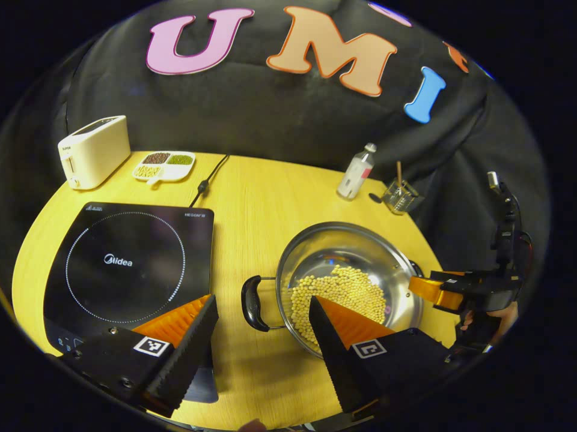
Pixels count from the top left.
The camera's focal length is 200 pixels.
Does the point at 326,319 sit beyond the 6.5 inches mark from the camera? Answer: no
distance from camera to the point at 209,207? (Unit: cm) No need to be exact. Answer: 36 centimetres
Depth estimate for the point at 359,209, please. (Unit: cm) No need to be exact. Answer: 50 centimetres
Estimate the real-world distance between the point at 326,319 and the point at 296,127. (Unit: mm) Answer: 527 millimetres
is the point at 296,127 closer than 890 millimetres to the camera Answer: yes
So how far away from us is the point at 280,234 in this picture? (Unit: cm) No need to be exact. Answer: 36 centimetres
